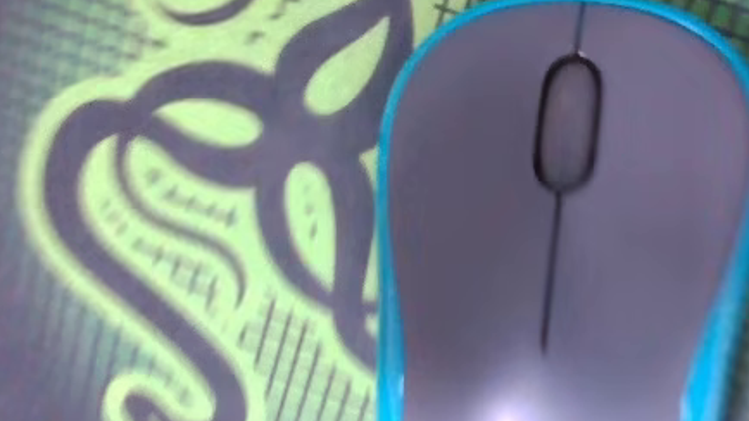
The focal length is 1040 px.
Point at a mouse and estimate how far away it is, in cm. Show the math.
Location: (577, 175)
Edge pixels: (381, 285), (748, 288)
Size in the image = √((748 - 381)² + (288 - 285)²) = 367 px
True size ≈ 5.4 cm
Distance from the camera = focal length × true size / size in the image = 1040 × 5.4 / 367 = 15.3 cm
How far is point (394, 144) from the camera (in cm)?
15.4
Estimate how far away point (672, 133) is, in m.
0.147
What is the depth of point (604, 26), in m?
0.146
